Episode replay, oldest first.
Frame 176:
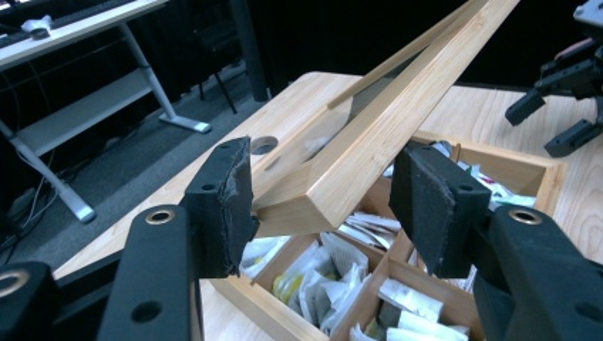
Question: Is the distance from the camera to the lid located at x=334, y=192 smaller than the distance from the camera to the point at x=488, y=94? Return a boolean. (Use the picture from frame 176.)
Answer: true

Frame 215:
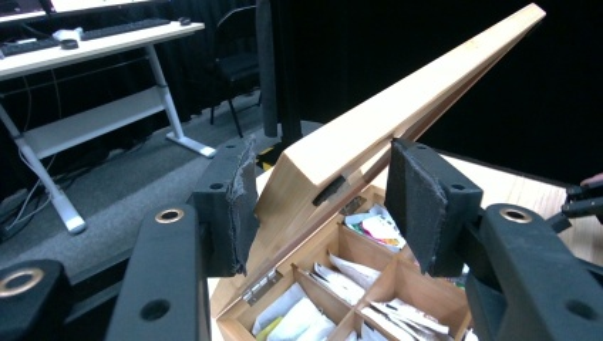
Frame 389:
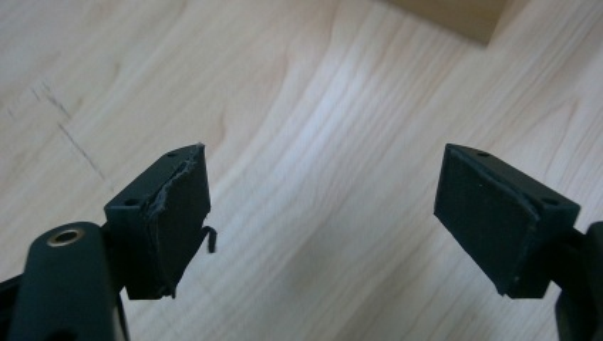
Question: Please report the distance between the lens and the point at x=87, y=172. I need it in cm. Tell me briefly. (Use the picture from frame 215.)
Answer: Close to 188.2 centimeters.

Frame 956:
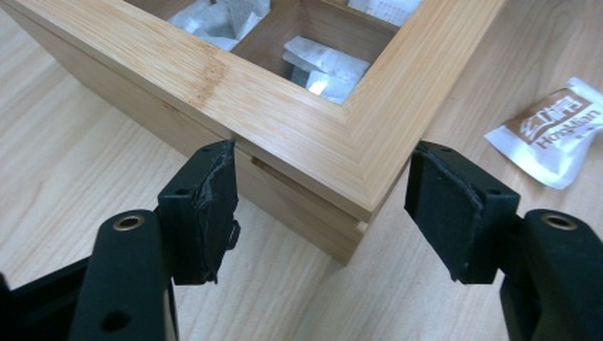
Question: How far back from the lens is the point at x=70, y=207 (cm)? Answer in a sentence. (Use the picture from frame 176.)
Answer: It's about 155.1 centimeters away.

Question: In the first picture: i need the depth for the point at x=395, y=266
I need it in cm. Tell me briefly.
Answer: 21.3 centimeters.

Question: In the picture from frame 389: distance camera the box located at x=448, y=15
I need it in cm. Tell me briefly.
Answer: 15.2 centimeters.

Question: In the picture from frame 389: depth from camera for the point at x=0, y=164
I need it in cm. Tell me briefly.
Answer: Somewhere near 19.3 centimeters.

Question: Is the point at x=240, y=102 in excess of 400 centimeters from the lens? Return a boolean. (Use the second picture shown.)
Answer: false

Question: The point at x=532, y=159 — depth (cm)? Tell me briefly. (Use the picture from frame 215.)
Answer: 64.5 centimeters from the camera.

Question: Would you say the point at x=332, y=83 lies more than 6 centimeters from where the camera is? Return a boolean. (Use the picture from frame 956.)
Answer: true

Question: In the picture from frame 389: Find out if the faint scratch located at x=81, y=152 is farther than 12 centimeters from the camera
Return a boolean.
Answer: true

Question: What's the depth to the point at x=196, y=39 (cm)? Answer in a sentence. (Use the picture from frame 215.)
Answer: Its depth is about 219.7 centimeters.

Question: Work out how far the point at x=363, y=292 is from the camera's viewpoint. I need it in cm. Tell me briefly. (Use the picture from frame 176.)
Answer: Maybe 19.8 centimeters.

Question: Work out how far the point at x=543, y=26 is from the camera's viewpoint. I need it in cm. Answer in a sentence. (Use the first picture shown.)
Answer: I'd say 53.5 centimeters.

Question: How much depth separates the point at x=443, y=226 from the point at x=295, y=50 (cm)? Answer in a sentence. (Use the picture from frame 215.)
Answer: It's 136.1 centimeters farther away.

